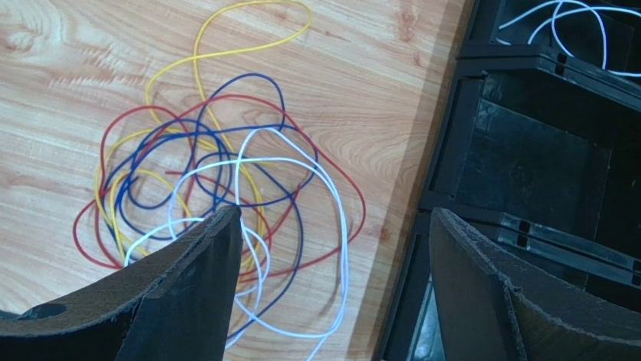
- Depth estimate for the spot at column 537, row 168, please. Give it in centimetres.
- Approx. 40.5 cm
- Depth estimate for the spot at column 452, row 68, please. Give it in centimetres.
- Approx. 40.1 cm
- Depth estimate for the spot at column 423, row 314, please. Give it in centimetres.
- Approx. 33.3 cm
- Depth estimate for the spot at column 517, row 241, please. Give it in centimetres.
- Approx. 31.3 cm
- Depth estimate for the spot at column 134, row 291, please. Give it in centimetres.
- Approx. 8.4 cm
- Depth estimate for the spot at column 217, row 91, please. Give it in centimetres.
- Approx. 35.1 cm
